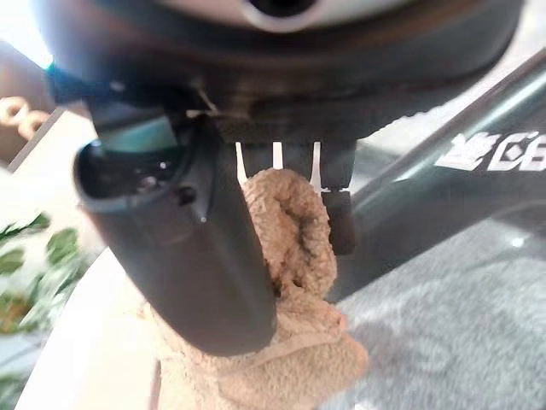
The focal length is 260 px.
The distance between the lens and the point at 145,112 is 5.1 centimetres.
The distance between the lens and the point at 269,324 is 8.0 centimetres.
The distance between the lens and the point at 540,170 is 12.8 centimetres.
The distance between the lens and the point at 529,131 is 13.7 centimetres.
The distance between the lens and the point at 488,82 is 16.5 centimetres.
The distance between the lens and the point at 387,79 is 5.2 centimetres.
